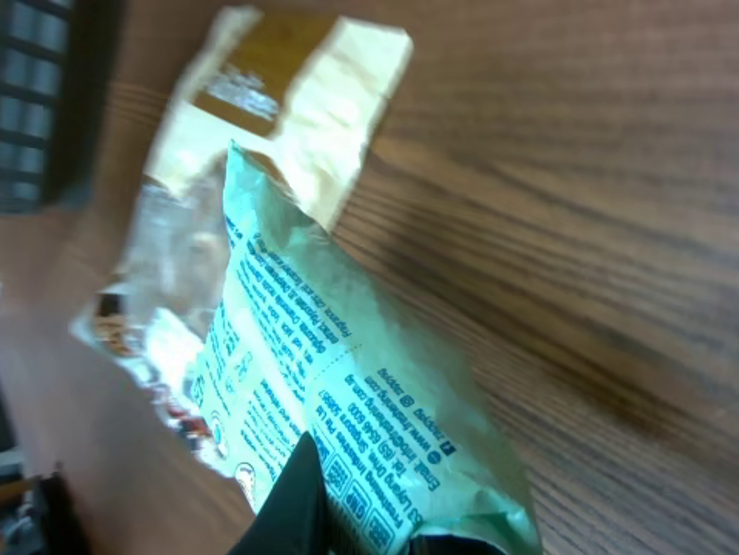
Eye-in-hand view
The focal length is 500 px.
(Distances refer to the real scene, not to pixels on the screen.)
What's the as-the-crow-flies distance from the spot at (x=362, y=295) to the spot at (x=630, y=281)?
8.8cm

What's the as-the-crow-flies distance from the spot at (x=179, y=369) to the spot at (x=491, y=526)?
22.4cm

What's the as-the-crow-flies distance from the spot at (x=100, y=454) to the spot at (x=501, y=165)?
40.0cm

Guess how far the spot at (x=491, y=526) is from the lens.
6.3cm

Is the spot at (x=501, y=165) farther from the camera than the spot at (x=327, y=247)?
yes

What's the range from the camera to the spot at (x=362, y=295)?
9.1cm

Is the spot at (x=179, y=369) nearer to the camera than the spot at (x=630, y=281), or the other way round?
the spot at (x=630, y=281)

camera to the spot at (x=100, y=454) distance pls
41.0cm

